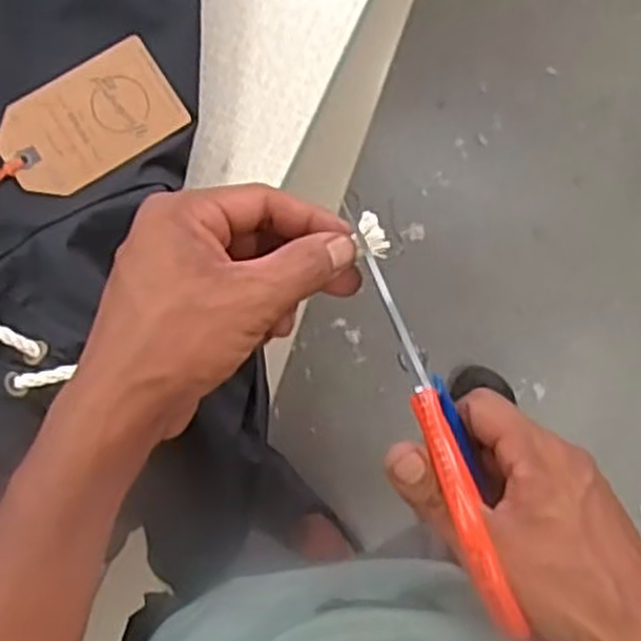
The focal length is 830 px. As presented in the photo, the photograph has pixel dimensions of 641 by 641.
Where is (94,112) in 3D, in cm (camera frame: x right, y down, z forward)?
(-12.6, -11.6, 45.0)

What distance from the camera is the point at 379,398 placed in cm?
124.2

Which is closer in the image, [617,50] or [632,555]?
[632,555]

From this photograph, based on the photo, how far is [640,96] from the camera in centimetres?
130.2

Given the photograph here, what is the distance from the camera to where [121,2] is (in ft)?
1.468

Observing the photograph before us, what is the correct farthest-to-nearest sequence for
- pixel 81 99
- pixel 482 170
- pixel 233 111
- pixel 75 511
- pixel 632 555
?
pixel 482 170 > pixel 233 111 > pixel 81 99 > pixel 632 555 > pixel 75 511

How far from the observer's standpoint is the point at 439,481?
336 millimetres

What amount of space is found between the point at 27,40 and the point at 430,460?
31.0 cm

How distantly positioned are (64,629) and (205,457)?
20.8cm

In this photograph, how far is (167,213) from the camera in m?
0.326

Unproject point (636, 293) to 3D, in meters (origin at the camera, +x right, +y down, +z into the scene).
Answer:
(0.480, -0.042, 1.287)

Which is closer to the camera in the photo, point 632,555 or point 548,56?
point 632,555

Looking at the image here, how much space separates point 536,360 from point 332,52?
0.860 m

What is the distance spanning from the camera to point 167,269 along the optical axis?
0.314 metres

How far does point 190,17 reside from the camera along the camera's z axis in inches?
18.23

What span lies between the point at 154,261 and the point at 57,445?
78 millimetres

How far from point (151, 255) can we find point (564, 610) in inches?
8.29

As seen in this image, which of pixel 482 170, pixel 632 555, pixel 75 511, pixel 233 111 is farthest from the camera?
pixel 482 170

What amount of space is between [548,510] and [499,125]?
1.042 metres

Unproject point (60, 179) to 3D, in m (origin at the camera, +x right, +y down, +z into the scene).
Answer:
(-0.142, -0.077, 0.442)

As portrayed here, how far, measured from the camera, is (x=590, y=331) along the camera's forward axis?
128.2 cm

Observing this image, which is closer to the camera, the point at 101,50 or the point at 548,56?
the point at 101,50

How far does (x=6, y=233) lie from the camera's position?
0.436 meters
